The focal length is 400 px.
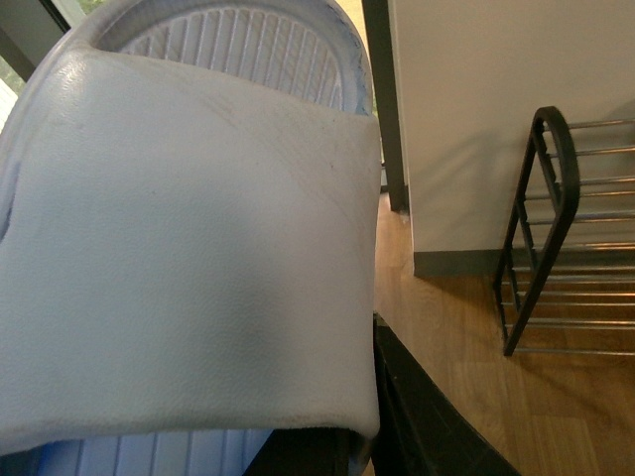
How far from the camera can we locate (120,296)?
60 millimetres

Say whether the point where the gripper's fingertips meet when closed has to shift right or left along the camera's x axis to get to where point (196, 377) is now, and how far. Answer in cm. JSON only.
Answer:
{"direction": "left", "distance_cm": 2.6}

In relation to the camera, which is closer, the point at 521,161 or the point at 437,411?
the point at 437,411

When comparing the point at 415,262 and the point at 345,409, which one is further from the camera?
the point at 415,262

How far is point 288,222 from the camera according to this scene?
2.68 inches

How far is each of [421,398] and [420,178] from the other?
654mm

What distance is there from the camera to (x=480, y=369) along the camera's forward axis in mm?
764

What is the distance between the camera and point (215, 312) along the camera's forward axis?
0.061 metres

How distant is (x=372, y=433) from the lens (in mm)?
66

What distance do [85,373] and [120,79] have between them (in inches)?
2.04

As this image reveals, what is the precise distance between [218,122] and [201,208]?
0.017m

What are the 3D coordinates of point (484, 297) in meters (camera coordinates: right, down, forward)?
(0.356, 0.114, 0.839)

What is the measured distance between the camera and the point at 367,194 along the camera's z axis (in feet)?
0.280

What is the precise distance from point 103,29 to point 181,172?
51 millimetres

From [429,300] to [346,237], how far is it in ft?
2.749

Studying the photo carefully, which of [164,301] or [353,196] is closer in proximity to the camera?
[164,301]

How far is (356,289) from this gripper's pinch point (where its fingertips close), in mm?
29

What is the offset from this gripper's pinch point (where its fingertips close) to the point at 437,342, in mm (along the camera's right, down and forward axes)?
(237, 183, 710)

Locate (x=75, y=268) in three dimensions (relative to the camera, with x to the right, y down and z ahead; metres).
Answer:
(-0.038, 0.004, 0.061)

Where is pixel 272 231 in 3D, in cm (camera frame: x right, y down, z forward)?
(-0.8, -0.2, 6.6)

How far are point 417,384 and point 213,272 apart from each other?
4.1 cm

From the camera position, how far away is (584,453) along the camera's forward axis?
652mm

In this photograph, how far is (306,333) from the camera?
0.066m

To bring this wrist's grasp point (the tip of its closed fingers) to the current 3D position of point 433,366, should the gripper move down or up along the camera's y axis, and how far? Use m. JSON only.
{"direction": "down", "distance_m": 0.224}

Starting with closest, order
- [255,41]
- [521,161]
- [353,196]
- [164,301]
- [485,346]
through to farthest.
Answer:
1. [164,301]
2. [353,196]
3. [255,41]
4. [521,161]
5. [485,346]

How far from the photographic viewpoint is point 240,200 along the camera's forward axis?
6.7 cm

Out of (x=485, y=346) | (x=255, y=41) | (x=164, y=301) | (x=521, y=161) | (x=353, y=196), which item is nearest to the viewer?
(x=164, y=301)
